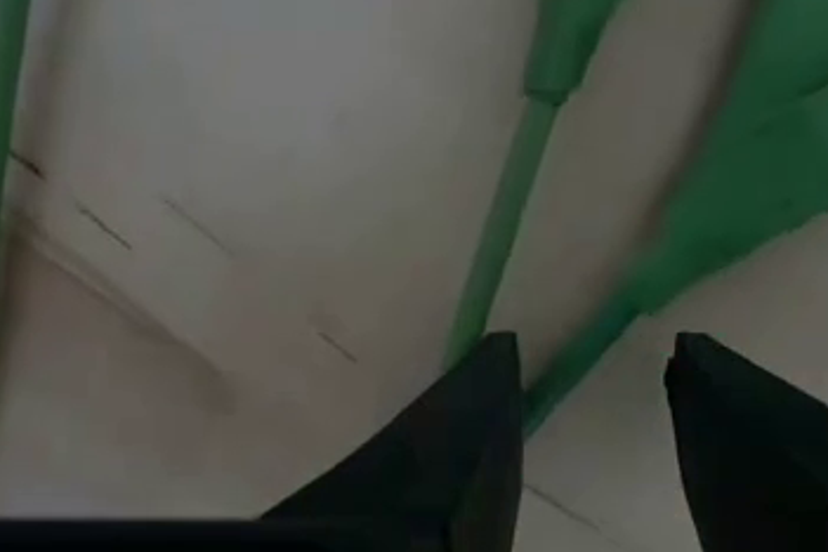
- What is the Euclidean distance from the gripper fingertips to the green stem located at (x=600, y=345)? Measure in centimeters. Just the number.
= 0.3
